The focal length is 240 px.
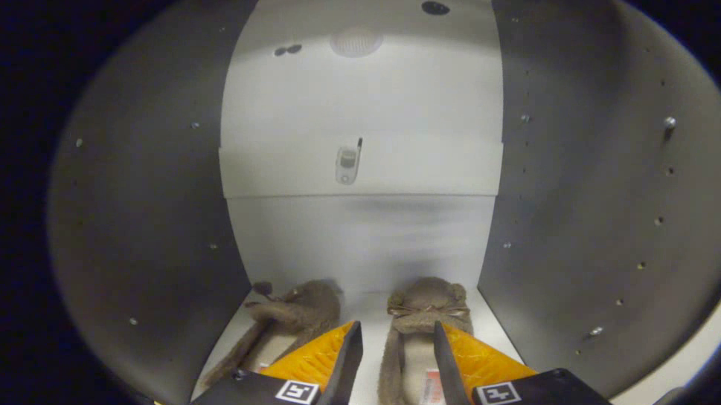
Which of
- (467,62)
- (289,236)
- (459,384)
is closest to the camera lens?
(459,384)

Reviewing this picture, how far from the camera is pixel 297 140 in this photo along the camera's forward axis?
0.846ft

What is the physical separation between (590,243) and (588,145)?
8.0cm

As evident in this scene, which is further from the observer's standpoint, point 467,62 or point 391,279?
point 391,279

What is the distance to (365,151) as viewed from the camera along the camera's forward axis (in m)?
0.257

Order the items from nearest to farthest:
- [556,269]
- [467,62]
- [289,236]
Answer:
[556,269], [467,62], [289,236]

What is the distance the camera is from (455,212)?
0.270 metres

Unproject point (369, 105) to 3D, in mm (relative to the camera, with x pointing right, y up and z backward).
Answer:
(5, 119, -244)

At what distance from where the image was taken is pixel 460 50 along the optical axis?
0.214 m

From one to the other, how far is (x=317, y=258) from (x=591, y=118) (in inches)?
12.99

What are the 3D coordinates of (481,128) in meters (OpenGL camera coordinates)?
(0.129, 0.100, -0.238)

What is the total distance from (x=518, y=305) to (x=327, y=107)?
319 mm

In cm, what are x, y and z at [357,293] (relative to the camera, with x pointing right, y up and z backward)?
(-0.8, -14.3, -31.5)

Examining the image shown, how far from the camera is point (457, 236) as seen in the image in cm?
28.1

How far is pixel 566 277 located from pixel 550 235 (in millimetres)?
45

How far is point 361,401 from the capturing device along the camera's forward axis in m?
0.141

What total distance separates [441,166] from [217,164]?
0.267m

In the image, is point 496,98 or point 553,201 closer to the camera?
point 553,201

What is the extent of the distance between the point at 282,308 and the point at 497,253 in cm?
24.6

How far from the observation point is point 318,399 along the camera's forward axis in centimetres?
5.8

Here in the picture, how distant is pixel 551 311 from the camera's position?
5.36 inches

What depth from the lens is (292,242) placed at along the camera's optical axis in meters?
0.297

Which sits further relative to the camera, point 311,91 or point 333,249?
point 333,249
